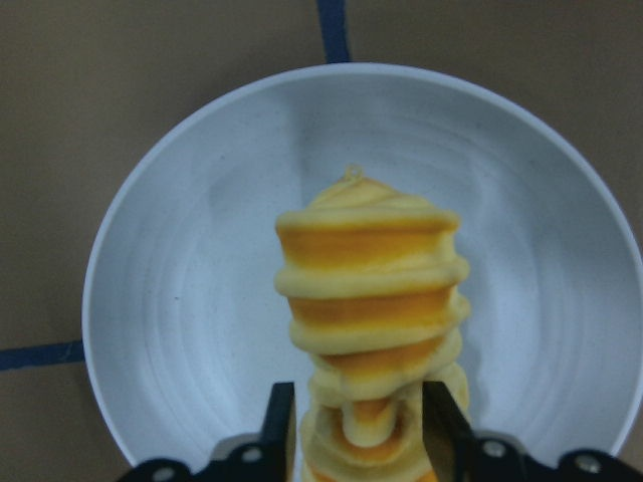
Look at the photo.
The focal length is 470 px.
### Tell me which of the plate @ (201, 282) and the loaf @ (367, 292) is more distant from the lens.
the plate

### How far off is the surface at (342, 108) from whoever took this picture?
around 158 millimetres

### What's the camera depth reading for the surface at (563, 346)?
around 178 millimetres

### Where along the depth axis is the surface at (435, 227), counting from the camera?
around 138 millimetres

